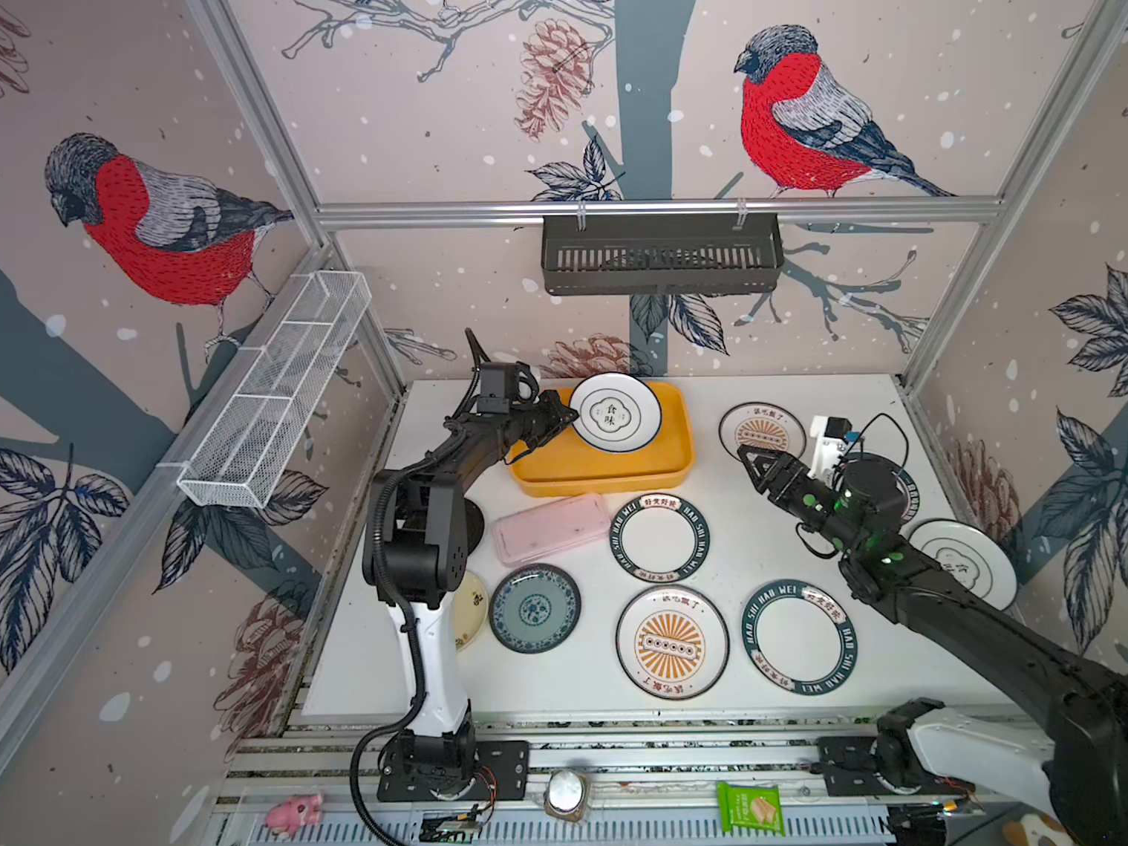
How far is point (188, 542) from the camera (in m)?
0.700
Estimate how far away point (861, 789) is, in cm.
72.5
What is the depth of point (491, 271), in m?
1.065
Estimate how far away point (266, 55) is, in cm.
77.4
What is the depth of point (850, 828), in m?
0.705
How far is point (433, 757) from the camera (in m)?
0.645
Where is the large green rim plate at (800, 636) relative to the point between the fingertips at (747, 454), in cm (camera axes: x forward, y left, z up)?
6.0, -9.7, -29.3
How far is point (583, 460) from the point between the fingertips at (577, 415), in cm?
9.0
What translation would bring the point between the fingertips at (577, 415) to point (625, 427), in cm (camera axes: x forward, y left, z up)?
0.6, -9.0, -2.2
